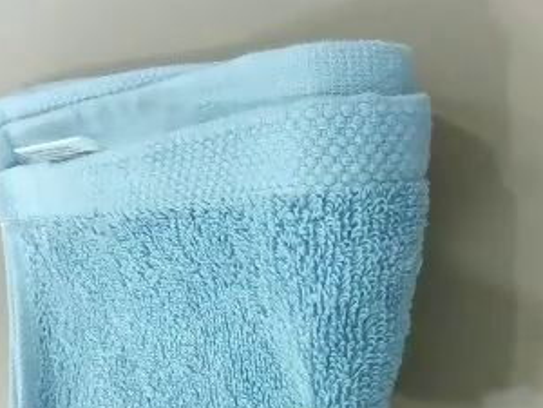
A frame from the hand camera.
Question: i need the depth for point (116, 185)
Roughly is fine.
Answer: roughly 19 cm

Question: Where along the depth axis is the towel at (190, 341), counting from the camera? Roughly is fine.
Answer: roughly 18 cm

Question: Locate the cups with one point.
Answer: not in the image

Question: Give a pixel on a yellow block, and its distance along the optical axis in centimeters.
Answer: no yellow block visible

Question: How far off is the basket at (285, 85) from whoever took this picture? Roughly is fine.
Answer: not found

